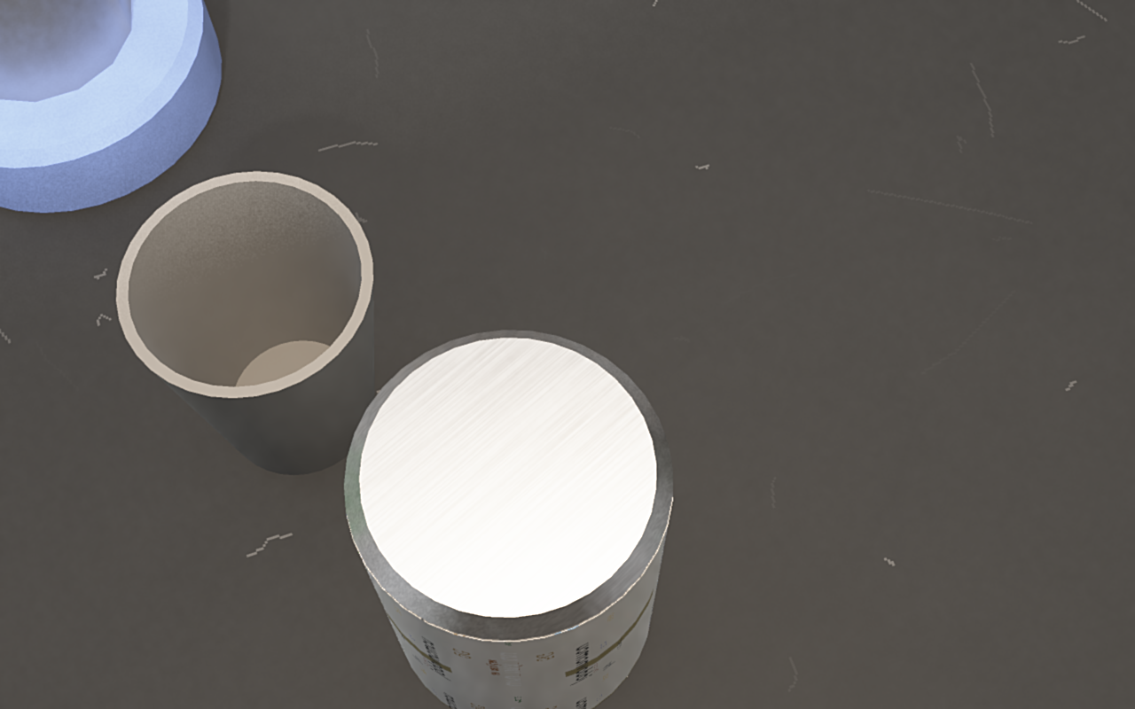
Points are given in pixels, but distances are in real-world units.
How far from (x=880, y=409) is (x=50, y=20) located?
0.906 ft

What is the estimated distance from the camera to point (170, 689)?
409 mm

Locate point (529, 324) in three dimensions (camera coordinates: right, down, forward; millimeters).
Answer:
(-12, -9, 458)

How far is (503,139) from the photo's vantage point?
48.8 cm

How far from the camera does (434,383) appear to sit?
0.33m

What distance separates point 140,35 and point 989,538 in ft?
1.01

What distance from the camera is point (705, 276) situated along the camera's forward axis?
0.47m

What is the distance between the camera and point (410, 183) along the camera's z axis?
48.1cm

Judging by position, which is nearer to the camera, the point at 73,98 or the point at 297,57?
the point at 73,98

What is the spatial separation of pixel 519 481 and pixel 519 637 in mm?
34

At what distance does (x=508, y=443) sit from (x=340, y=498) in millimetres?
126

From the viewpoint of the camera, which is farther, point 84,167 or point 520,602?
point 84,167

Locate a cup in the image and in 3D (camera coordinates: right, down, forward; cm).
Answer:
(257, 315), at (-9.4, -1.2, 43.5)

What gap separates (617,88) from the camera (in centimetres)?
49.7

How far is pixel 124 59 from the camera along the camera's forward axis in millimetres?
460

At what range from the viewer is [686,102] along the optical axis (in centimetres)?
49.4

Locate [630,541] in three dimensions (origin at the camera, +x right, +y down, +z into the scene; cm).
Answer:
(1.4, 4.1, 31.3)

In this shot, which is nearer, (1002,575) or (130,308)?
(130,308)
